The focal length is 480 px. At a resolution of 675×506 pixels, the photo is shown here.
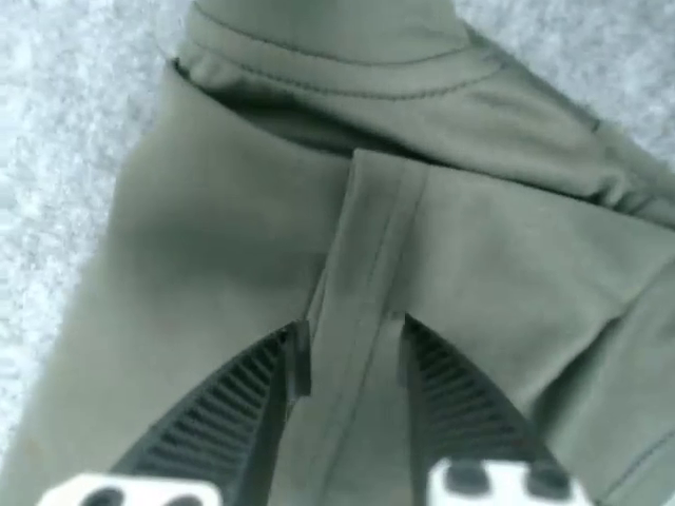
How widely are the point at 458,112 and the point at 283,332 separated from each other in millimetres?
73

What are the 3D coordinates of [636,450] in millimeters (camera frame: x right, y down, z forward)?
(83, 54, 131)

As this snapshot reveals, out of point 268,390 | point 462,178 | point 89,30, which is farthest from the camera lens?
point 89,30

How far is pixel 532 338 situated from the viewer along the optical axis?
127 millimetres

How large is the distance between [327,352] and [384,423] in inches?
1.07

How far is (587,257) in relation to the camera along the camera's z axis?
4.86 inches

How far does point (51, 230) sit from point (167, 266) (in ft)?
0.167

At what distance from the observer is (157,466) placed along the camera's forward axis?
0.081 m

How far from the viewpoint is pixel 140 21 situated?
0.474 ft

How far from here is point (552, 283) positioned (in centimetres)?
12.5

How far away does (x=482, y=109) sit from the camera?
0.123m

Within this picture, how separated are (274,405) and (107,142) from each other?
10.1 cm

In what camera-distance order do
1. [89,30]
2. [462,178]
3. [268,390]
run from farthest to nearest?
[89,30] > [462,178] > [268,390]

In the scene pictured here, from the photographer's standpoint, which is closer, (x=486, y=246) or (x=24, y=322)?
(x=486, y=246)

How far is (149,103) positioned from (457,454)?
131 millimetres

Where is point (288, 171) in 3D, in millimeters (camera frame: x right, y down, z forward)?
(-13, -22, 130)

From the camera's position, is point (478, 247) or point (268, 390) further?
point (478, 247)

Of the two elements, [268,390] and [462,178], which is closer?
[268,390]

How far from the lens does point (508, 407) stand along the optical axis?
94 mm

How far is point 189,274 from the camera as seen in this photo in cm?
13.8

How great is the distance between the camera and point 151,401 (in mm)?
147

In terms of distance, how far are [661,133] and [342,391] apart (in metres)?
0.116

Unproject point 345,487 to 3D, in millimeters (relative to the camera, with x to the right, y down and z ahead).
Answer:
(3, 71, 145)
